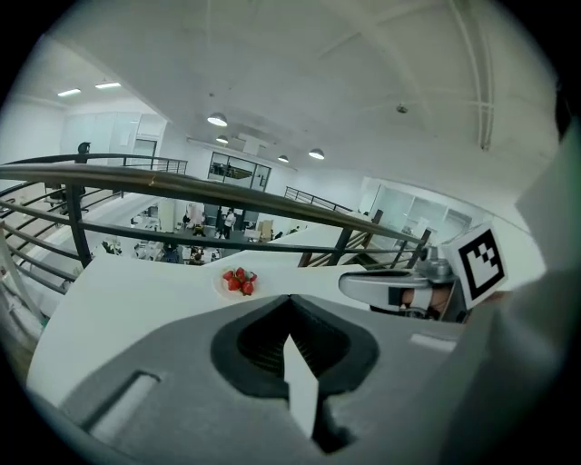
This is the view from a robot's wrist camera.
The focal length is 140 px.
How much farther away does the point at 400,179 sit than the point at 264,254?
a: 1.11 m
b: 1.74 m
a

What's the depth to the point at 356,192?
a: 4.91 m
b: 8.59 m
a

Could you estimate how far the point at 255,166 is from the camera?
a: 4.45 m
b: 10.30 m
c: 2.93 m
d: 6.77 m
d

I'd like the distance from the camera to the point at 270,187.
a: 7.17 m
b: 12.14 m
a

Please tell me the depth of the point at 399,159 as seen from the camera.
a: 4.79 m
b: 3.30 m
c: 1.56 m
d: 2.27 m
b

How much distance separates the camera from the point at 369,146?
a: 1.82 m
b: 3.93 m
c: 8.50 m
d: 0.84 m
b

